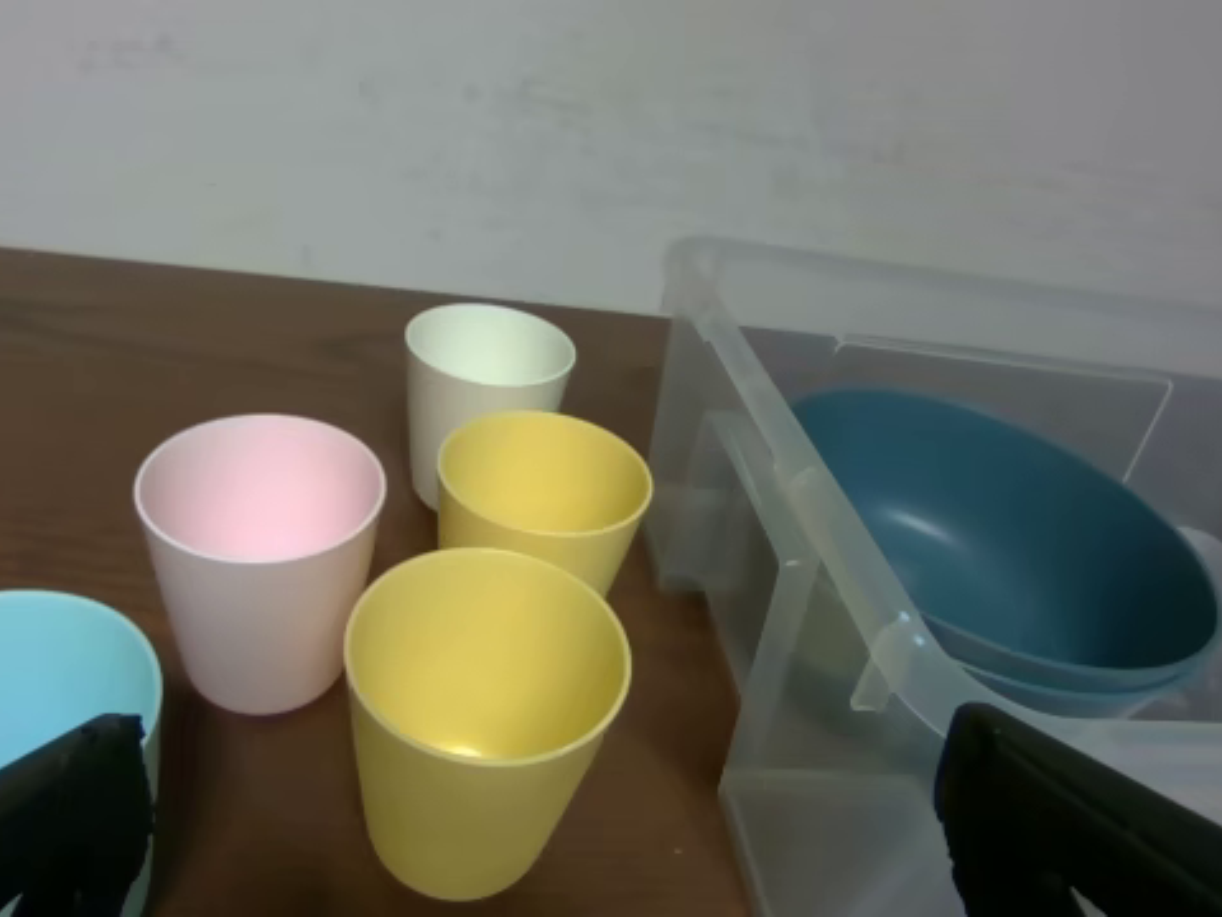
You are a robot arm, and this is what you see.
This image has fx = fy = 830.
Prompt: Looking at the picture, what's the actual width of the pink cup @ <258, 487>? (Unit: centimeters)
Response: Close to 6.2 cm.

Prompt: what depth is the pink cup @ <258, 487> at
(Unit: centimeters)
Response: The camera is 29.4 cm from the pink cup @ <258, 487>.

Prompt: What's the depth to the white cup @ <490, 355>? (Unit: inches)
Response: The camera is 15.4 in from the white cup @ <490, 355>.

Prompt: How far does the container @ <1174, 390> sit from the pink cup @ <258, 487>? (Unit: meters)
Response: ~0.453 m

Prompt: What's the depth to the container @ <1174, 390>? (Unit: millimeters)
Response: Roughly 424 mm from the viewpoint.

